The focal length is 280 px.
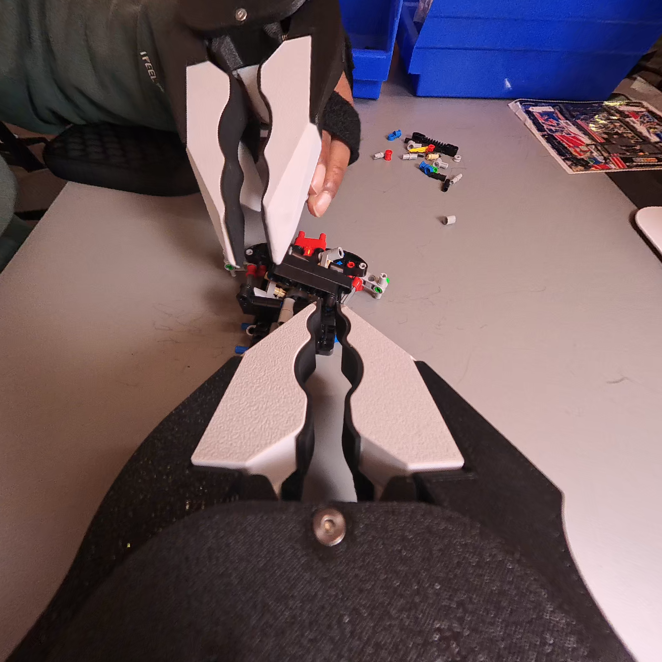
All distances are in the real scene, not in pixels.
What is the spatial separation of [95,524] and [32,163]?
957 mm

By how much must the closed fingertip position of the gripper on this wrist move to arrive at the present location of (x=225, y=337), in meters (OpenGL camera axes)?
(-0.073, -0.019, -0.038)

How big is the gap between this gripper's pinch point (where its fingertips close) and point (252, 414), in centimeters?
8.8

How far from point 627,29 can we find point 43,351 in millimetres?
654

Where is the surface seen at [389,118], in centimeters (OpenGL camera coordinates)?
(7.5, 27.1, -35.4)

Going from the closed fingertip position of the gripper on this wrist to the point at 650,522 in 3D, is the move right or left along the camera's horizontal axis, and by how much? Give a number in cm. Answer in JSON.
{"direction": "right", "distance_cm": 16.2}

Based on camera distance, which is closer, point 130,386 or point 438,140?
point 130,386

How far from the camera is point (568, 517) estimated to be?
0.465ft

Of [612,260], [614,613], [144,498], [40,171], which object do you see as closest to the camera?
[144,498]

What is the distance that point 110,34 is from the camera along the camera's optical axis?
0.235 metres

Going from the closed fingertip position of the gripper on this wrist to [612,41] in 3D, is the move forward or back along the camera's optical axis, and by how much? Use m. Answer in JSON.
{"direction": "forward", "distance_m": 0.176}

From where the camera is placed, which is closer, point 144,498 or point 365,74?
point 144,498

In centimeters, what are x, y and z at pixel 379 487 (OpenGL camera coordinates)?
(1.4, -4.5, -7.9)

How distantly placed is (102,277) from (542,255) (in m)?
0.358

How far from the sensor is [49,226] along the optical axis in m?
0.243

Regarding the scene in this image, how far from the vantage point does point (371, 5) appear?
0.474m

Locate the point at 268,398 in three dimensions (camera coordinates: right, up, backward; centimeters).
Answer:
(-1.8, -1.9, -8.0)

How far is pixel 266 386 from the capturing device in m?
0.083

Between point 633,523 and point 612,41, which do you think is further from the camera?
point 612,41

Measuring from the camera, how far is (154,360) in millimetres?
181

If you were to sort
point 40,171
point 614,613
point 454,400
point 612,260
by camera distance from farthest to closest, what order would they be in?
1. point 40,171
2. point 612,260
3. point 614,613
4. point 454,400

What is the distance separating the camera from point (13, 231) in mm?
233

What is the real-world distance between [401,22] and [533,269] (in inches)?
17.21

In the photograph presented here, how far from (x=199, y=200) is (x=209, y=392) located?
0.819 ft

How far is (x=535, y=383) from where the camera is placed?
178mm

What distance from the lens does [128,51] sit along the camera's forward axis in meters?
0.239

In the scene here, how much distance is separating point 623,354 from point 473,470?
0.691 ft
